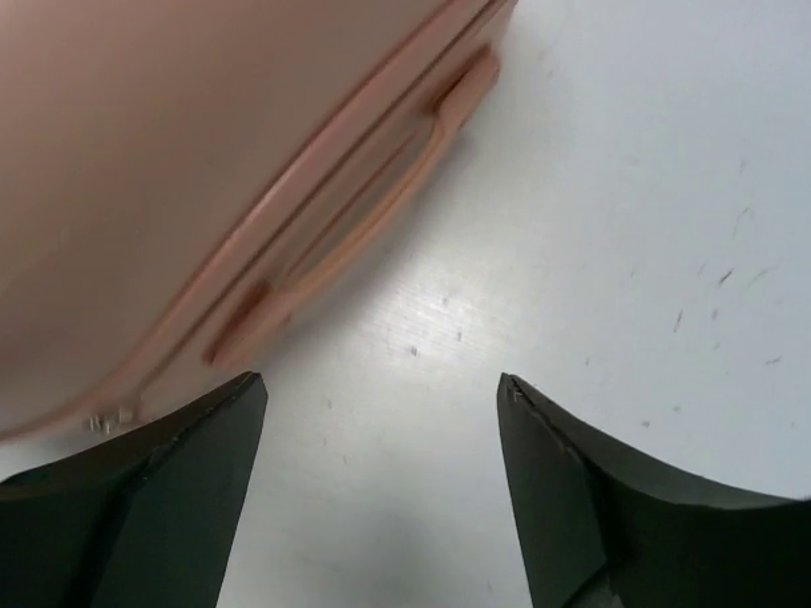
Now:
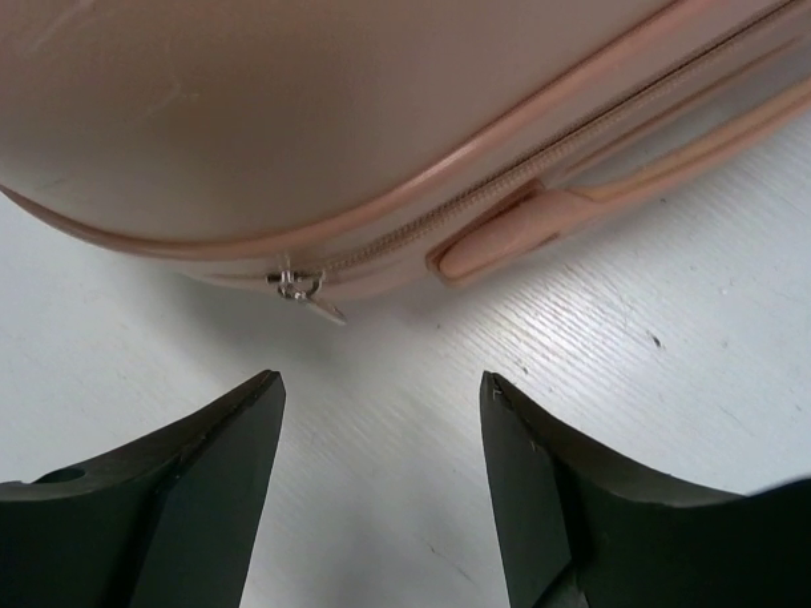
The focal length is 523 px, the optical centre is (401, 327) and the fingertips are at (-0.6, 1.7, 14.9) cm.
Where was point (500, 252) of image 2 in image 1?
[250, 341]
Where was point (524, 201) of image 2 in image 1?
[260, 300]
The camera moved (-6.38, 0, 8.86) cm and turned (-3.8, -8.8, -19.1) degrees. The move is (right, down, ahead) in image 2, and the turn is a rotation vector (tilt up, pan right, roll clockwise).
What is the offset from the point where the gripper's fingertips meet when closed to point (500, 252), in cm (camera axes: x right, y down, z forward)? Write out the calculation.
Match in image 1: (250, 341)
Lens distortion: small
Corrected for the turn = (250, 341) rotated by (3.8, 8.8, 19.1) degrees = (341, 271)
Shift in x = 341 - 500 = -159 px
Pixels from centre = 341 - 401 = -60 px
Depth = (focal length * move right - pixels from centre * move ahead) / shift = (523 * (-6.38) - (-60) * 8.86) / (-159) = (-3336.74 - (-531.6)) / (-159) = -2805.14 / (-159) = 17.6 cm
Right of the camera = (x - centre x) * depth / focal length = (500 - 401) * 17.6 / 523 = 3.3 cm
Down from the camera = (y - centre y) * depth / focal length = (252 - 327) * 17.6 / 523 = -2.5 cm
From the fingertips = (right, down, depth) - fingertips = (3.3, -2.5, 17.6) - (-0.6, 1.7, 14.9) = (3.9, -4.2, 2.7) cm
Between the fingers? no
